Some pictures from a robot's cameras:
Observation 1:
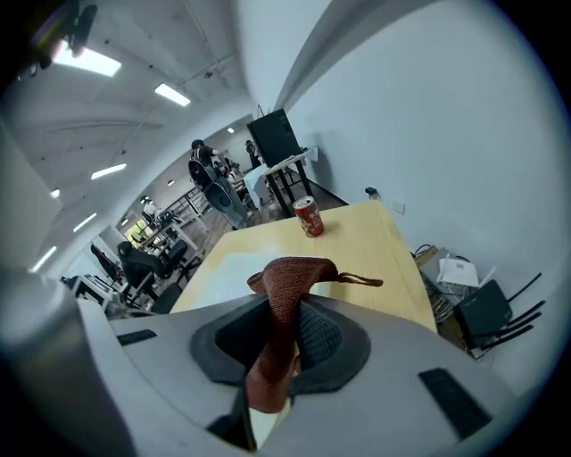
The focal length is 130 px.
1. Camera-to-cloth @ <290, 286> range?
about 8.8 cm
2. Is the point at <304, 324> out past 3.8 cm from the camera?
yes
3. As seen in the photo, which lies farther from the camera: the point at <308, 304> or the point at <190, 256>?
the point at <190, 256>
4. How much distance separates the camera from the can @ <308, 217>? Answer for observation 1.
about 29.4 cm
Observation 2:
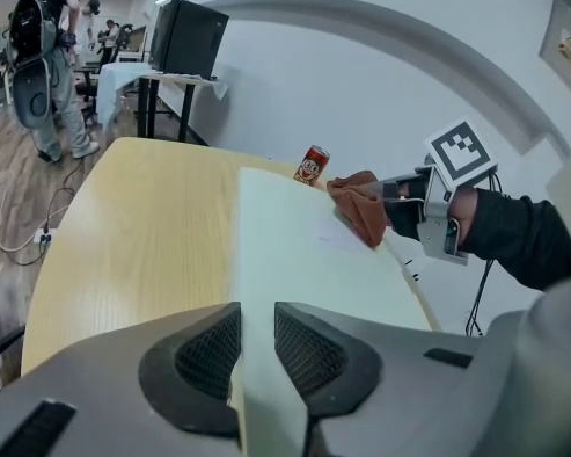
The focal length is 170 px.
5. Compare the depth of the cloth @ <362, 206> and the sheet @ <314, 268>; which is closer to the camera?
the sheet
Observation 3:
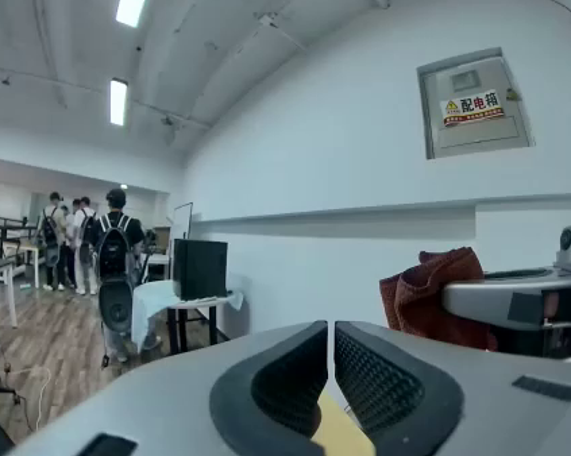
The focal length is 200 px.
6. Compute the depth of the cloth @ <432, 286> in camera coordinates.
about 12.1 cm
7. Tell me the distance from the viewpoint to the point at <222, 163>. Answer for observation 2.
about 32.5 cm
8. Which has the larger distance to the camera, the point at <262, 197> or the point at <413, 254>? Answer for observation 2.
the point at <413, 254>
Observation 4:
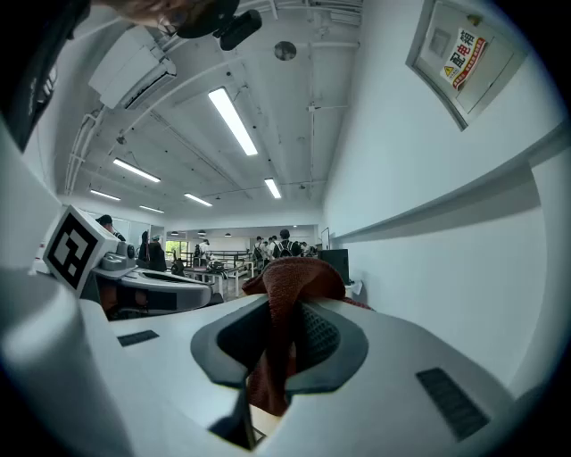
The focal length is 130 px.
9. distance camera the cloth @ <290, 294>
about 8.8 cm
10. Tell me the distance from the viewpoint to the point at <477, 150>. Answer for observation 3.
about 61.9 cm
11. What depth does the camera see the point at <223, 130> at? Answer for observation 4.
about 215.5 cm
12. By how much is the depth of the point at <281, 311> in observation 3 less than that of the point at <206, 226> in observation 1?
166.2 cm
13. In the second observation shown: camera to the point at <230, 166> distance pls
about 33.0 cm
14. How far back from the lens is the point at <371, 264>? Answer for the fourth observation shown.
about 158.1 cm
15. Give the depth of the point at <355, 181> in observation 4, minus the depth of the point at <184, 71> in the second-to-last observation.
-61.8 cm
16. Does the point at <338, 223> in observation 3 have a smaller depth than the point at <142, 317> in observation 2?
no
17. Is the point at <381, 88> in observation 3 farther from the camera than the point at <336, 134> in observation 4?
no
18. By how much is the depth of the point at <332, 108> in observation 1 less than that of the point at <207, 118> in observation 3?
243.6 cm
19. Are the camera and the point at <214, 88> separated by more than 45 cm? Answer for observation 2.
yes
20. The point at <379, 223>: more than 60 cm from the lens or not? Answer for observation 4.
yes
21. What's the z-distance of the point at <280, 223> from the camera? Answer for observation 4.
about 512.1 cm
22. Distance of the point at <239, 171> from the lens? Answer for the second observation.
about 33.4 cm
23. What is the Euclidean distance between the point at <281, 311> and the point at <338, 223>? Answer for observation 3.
about 89.3 cm
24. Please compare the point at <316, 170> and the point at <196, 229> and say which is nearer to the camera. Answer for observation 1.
the point at <316, 170>
